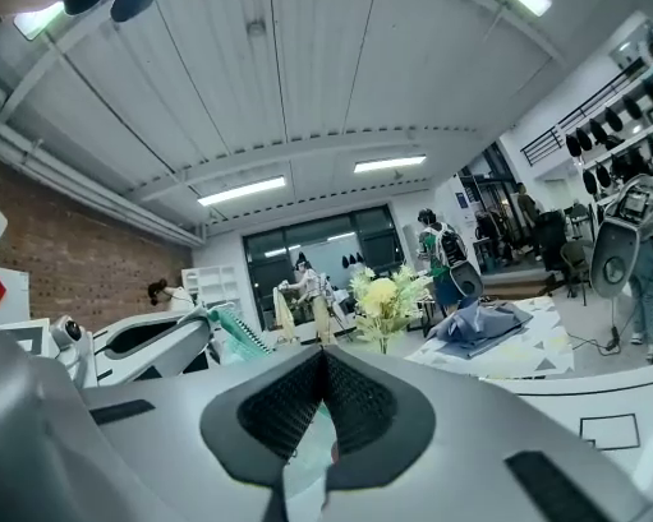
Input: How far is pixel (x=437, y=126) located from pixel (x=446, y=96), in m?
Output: roughly 0.65 m
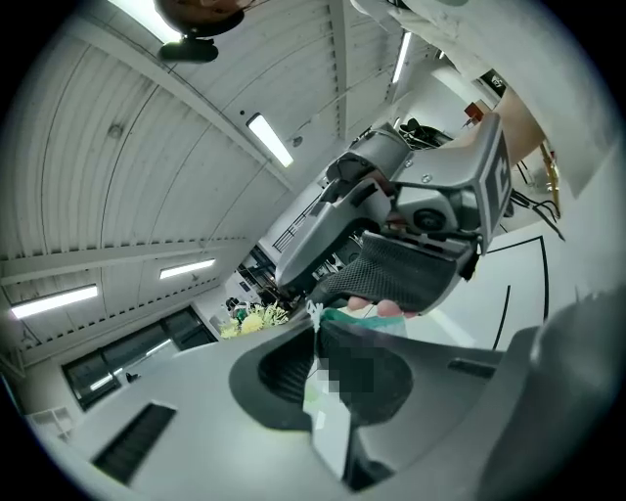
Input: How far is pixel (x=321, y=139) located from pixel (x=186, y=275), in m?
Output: roughly 4.38 m
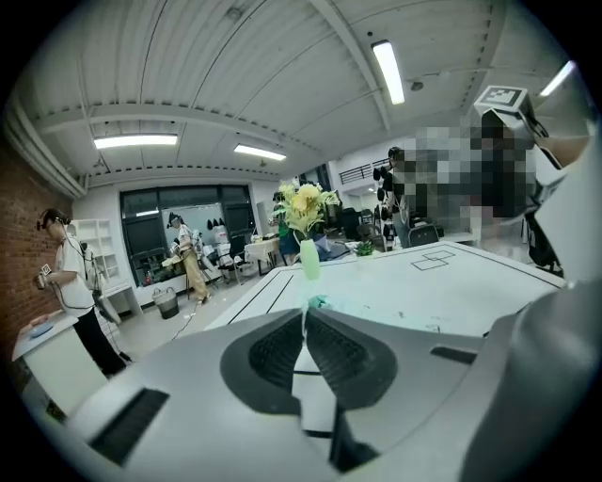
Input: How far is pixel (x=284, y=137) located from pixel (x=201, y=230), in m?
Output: roughly 2.95 m
